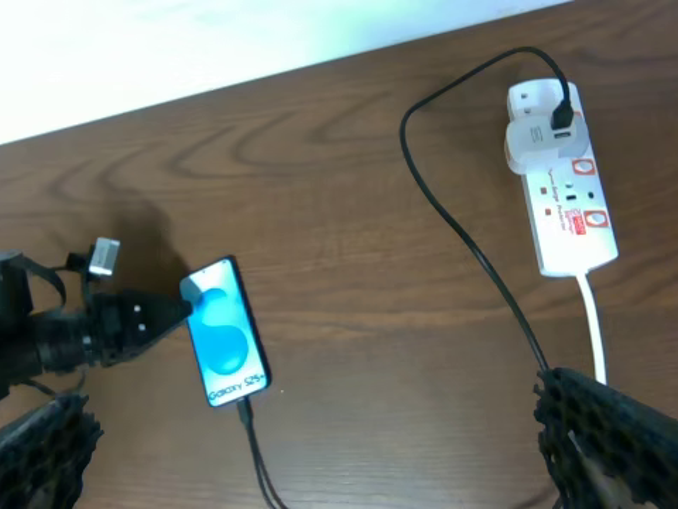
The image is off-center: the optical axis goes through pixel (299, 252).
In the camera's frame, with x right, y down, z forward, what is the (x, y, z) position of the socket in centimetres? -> (25.5, -6.5, 44.1)
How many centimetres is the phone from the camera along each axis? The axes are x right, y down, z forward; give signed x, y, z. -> (-7.2, 12.7, 50.7)
